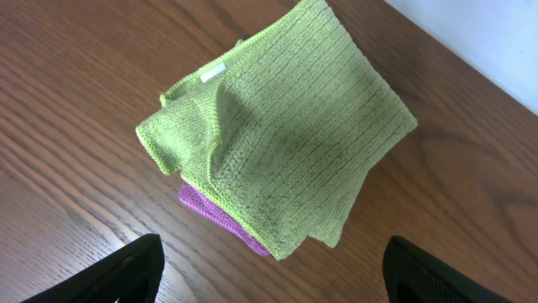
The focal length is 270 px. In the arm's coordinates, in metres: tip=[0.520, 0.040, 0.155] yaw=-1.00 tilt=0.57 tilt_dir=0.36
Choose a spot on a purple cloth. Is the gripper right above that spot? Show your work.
Purple cloth: at (193, 198)
Going straight down, the gripper lands at: (252, 217)
Offset right in the picture ≈ -0.042 m
Offset up in the picture ≈ 0.010 m
Picture right, in the arm's axes = (cos(yaw), sin(yaw)) = (cos(-1.00), sin(-1.00)) = (0.540, -0.841)
Picture up, in the arm's axes = (-sin(yaw), cos(yaw)) = (0.841, 0.540)
Move = offset right × picture right + offset up × picture up = -0.042 × (0.540, -0.841) + 0.010 × (0.841, 0.540) = (-0.014, 0.041) m
Goal = tip + move = (0.520, 0.040) + (-0.014, 0.041) = (0.506, 0.081) m
Distance to move = √((-0.014)² + 0.041²) = 0.043 m
Lined up (within 0.02 m)? 0.043 ≥ 0.02, so no
